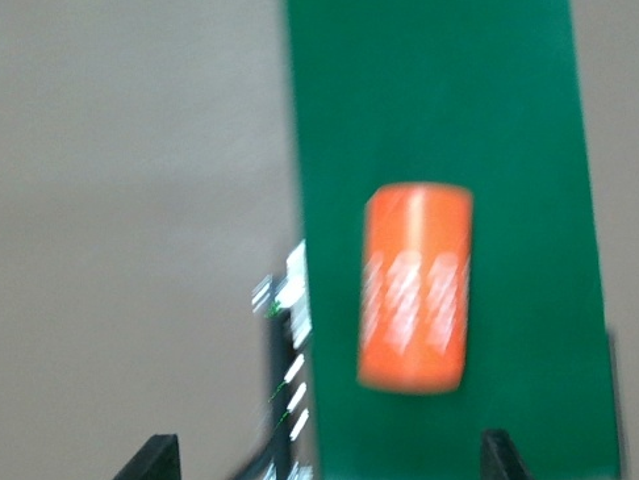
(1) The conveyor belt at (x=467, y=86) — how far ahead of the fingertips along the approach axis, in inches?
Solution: 4.4 in
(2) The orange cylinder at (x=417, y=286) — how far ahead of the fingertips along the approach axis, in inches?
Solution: 3.1 in
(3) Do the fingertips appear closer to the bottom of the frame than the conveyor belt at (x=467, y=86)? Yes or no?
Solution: Yes
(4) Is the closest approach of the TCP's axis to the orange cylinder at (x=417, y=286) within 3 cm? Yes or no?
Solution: No
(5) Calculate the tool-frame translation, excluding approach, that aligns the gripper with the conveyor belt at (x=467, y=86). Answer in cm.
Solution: Right: 6.3 cm, up: 13.8 cm
